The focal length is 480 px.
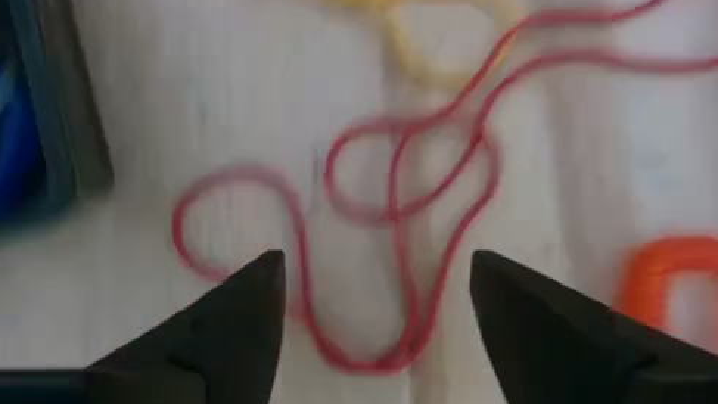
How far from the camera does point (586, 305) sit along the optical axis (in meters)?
0.079

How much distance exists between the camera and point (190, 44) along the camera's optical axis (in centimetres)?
14.2

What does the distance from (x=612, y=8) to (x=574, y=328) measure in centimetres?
11.8

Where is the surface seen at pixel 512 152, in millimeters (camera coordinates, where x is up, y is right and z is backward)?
(15, 45, -143)

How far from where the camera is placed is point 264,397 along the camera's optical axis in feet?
0.290

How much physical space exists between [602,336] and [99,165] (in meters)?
0.130

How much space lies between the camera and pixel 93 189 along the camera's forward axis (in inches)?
5.18

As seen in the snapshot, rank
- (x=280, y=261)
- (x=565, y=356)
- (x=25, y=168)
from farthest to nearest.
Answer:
(x=25, y=168), (x=280, y=261), (x=565, y=356)

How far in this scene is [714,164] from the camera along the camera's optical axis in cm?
14.5

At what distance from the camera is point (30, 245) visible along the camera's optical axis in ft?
0.446

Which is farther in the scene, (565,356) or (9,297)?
(9,297)

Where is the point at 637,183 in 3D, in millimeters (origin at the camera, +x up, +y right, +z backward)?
(6, 81, -144)

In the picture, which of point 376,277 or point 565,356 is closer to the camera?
point 565,356

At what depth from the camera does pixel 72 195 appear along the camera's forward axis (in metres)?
0.086

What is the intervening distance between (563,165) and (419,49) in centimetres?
5.5

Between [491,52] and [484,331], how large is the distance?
85 millimetres

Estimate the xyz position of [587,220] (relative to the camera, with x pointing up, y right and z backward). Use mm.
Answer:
(-5, 66, -143)

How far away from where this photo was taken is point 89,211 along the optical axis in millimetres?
137

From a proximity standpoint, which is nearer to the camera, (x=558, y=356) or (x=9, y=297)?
(x=558, y=356)

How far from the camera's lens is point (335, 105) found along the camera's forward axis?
142 mm

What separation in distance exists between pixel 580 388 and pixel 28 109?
15.0 cm

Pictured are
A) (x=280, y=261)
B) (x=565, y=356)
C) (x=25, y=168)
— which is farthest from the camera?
(x=25, y=168)

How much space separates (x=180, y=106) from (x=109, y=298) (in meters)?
0.060
